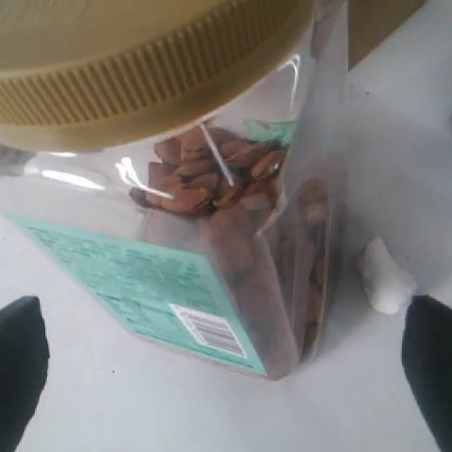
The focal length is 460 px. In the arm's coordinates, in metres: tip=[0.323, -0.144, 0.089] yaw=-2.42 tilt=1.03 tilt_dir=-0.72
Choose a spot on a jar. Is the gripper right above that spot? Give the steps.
Jar: pixel (125, 127)
Going straight down, the gripper lands at: (269, 413)
Gap right in the image ≈ -0.004 m
Gap up in the image ≈ 0.009 m
Image right, in the arm's axes = (cos(yaw), sin(yaw)) = (cos(-2.42), sin(-2.42)) = (-0.751, -0.661)
Image up, in the arm's axes = (-sin(yaw), cos(yaw)) = (0.661, -0.751)
Move = gap right × image right + gap up × image up = -0.004 × (-0.751, -0.661) + 0.009 × (0.661, -0.751) = (0.009, -0.004) m
Target = tip + move = (0.323, -0.144) + (0.009, -0.004) = (0.332, -0.148) m
Distance to move = √(0.009² + (-0.004)²) = 0.010 m
Lined up (within 0.02 m)? 0.010 < 0.02, so yes
